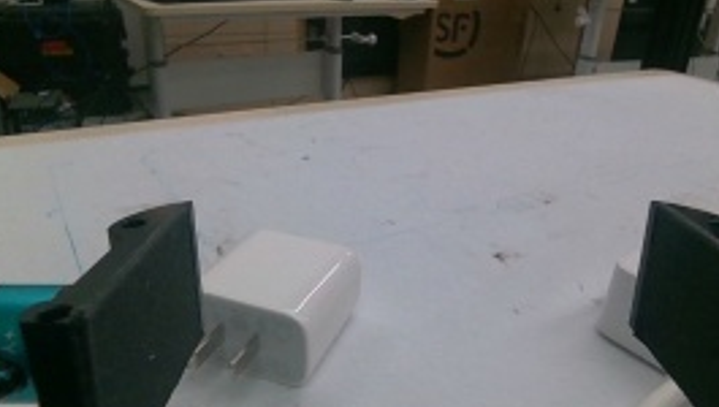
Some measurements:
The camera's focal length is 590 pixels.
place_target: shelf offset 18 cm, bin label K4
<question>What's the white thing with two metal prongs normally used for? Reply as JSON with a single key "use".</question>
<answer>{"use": "plugging into a wall outlet to power or charge devices"}</answer>
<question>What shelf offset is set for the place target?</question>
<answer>The shelf offset is set to 18 cm.</answer>
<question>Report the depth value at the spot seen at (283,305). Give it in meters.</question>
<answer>The spot seen at (283,305) has a depth from the camera of 0.18 meters.</answer>
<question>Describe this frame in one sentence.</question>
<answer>Two dark gripper jaws are open over a scuffed white tabletop with a white two-prong plug adapter near the left jaw, a teal object at the left edge, and a cardboard box in the background.</answer>
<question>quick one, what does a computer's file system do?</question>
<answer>It organizes how files are stored, named and found on a drive.</answer>
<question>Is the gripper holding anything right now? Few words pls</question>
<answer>Nothing gripped, jaws are open</answer>
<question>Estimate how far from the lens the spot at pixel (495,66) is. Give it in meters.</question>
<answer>The depth of the spot at pixel (495,66) is 3.20 meters.</answer>
